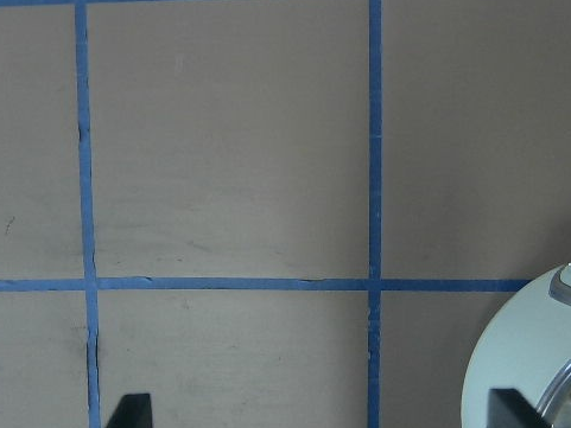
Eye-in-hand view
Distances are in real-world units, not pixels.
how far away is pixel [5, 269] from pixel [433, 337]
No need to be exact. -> Pixel [433, 337] and pixel [5, 269] sit about 368 mm from each other.
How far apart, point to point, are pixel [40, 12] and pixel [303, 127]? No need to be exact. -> The distance of pixel [40, 12] from pixel [303, 127] is about 238 mm.
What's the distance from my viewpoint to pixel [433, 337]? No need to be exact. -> Pixel [433, 337] lies at roughly 456 mm from the camera.
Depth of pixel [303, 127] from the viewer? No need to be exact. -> In camera coordinates, pixel [303, 127] has a depth of 446 mm.
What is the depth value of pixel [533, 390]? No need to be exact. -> Pixel [533, 390] appears at a camera distance of 328 mm.
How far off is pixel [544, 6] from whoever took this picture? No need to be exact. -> The depth at pixel [544, 6] is 427 mm.
